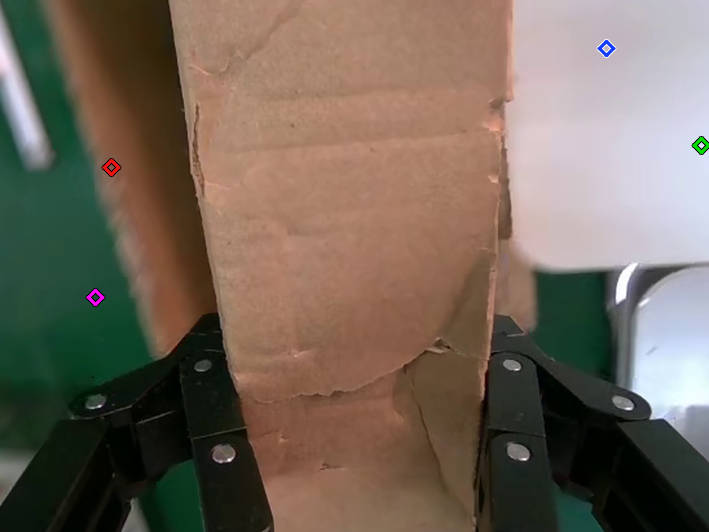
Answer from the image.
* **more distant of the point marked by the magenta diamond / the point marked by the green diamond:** The point marked by the magenta diamond
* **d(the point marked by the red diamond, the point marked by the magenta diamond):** 106.4 cm
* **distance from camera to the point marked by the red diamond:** 45.6 cm
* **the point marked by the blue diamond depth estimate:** 48.6 cm
